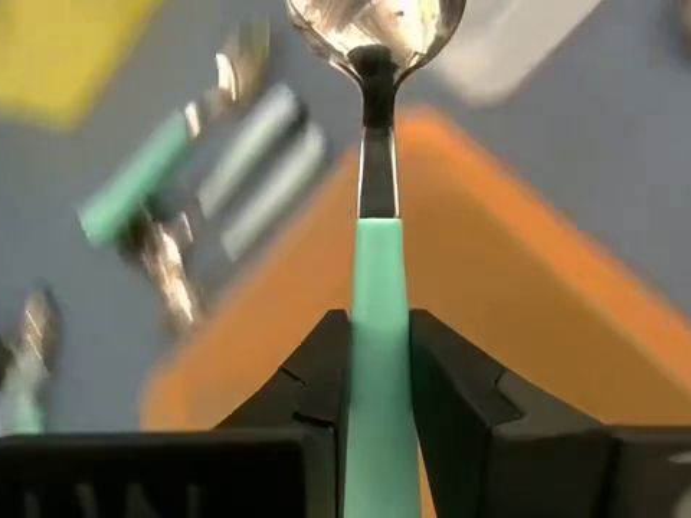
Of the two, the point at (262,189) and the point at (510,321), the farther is the point at (262,189).
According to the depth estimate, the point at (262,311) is 0.266 meters from the camera.
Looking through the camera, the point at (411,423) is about 0.090 meters away.
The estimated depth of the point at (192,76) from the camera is 0.317 meters.
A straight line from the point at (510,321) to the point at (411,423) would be 0.135 meters long.
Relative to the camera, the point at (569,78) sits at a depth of 0.218 meters.
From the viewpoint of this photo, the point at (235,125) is 0.295 meters away.
